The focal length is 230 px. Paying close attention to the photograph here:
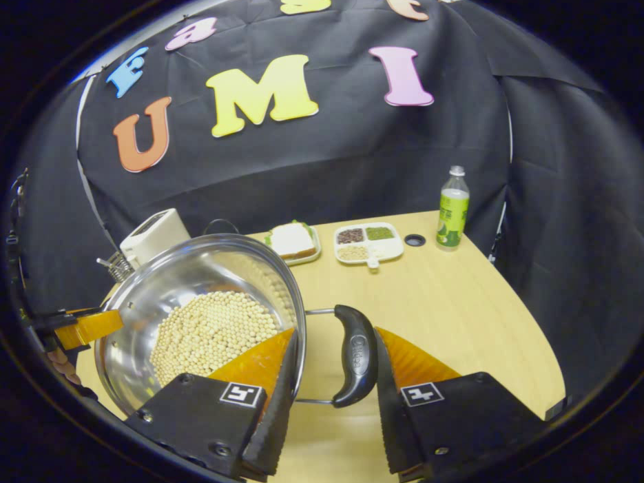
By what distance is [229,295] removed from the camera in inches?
8.75

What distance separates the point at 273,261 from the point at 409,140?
69.2cm

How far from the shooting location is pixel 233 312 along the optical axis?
20.5 cm

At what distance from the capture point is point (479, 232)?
78.9 cm

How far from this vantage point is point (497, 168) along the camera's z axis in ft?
2.032

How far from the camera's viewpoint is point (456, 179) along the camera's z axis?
0.374 m

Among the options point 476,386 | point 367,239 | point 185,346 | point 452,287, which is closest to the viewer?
point 476,386

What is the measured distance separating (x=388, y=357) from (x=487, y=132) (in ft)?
2.961

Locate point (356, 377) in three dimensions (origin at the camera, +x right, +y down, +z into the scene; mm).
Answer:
(16, 74, 88)

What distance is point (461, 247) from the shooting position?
46.0 centimetres

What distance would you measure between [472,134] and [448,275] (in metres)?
0.620

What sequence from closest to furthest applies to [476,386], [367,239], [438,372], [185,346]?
[476,386] < [438,372] < [185,346] < [367,239]

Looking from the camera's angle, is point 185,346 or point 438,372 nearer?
point 438,372

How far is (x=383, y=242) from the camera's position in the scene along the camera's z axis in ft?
1.690

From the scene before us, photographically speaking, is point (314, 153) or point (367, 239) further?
point (314, 153)

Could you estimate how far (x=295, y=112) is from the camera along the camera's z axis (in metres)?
0.596

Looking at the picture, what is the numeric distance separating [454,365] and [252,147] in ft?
2.662

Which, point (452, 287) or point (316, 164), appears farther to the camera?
point (316, 164)

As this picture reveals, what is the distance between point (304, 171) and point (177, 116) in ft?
1.798

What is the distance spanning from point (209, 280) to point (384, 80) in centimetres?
77.5

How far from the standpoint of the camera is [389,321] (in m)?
0.333

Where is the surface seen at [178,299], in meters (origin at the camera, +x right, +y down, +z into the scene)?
(-0.183, 0.081, 0.229)

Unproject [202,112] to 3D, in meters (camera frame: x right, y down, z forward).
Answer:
(-0.413, -0.499, 0.553)
